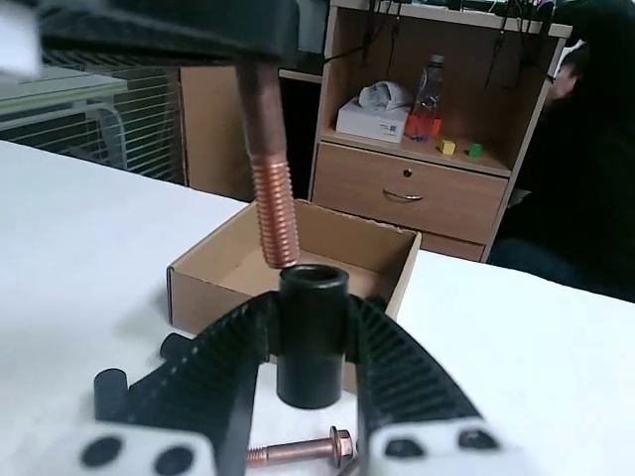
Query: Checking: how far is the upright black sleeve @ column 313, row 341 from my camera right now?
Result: 12 centimetres.
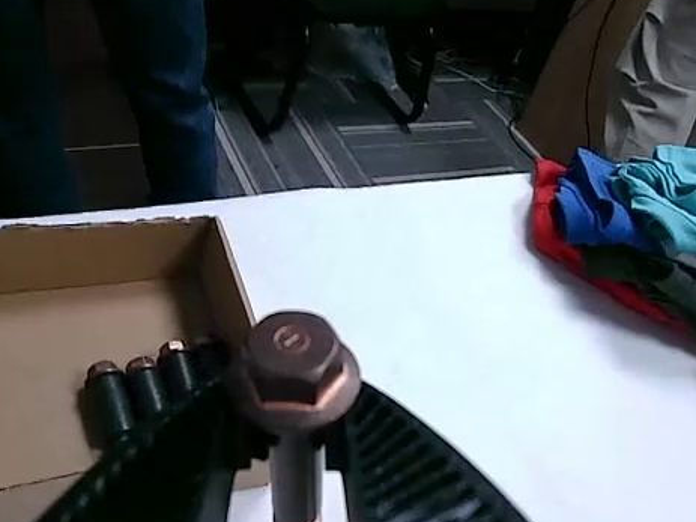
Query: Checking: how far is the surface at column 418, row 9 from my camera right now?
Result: 156 centimetres.
